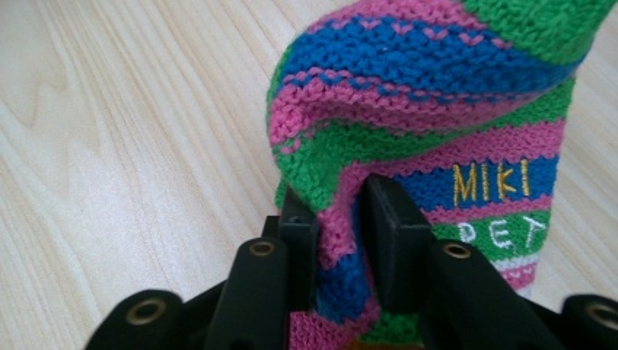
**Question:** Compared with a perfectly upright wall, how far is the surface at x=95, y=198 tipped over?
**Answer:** 90 degrees

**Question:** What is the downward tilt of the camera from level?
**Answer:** 75 degrees

